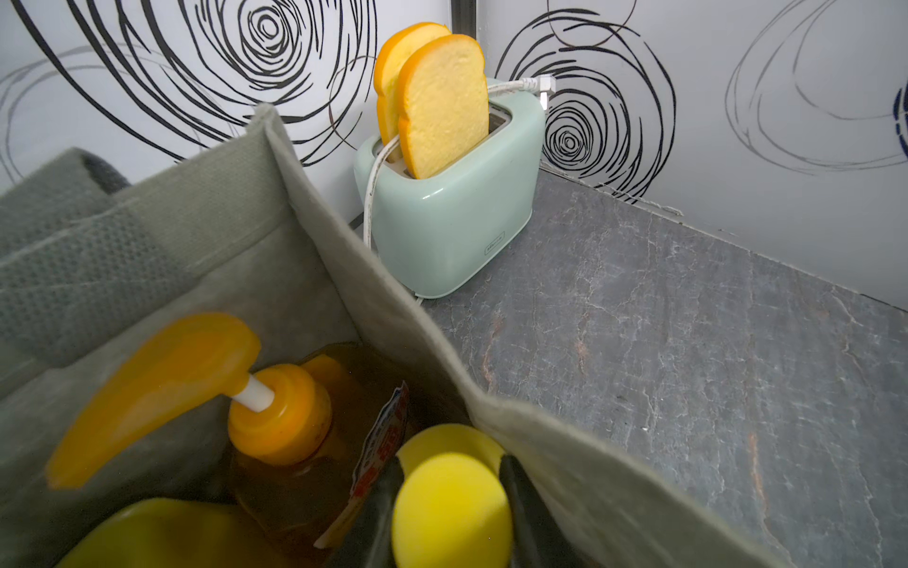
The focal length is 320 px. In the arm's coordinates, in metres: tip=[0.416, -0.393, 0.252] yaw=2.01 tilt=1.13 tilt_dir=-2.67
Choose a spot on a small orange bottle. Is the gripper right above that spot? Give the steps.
Small orange bottle: pixel (452, 512)
Spot straight below the gripper: (451, 466)
Offset right in the image ≈ 0.001 m
Offset up in the image ≈ -0.012 m
Image right, in the arm's axes = (cos(yaw), sin(yaw)) = (cos(2.01), sin(2.01)) = (-0.425, 0.905)
Image up, in the arm's axes = (-sin(yaw), cos(yaw)) = (-0.905, -0.425)
Move = offset right × image right + offset up × image up = 0.001 × (-0.425, 0.905) + (-0.012) × (-0.905, -0.425) = (0.010, 0.006) m
Goal = tip + move = (0.416, -0.393) + (0.010, 0.006) = (0.426, -0.387) m
Distance to move = √(0.010² + 0.006²) = 0.012 m
Lined up (within 0.02 m)? 0.012 < 0.02, so yes
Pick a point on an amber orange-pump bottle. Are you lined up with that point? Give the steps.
Amber orange-pump bottle: pixel (280, 417)
Spot straight below the gripper: (451, 466)
Offset right in the image ≈ -0.067 m
Offset up in the image ≈ 0.019 m
Image right, in the arm's axes = (cos(yaw), sin(yaw)) = (cos(2.01), sin(2.01)) = (-0.425, 0.905)
Image up, in the arm's axes = (-sin(yaw), cos(yaw)) = (-0.905, -0.425)
Move = offset right × image right + offset up × image up = -0.067 × (-0.425, 0.905) + 0.019 × (-0.905, -0.425) = (0.011, -0.069) m
Goal = tip + move = (0.416, -0.393) + (0.011, -0.069) = (0.427, -0.462) m
Distance to move = √(0.011² + (-0.069)²) = 0.070 m
Lined up (within 0.02 m)? 0.070 ≥ 0.02, so no
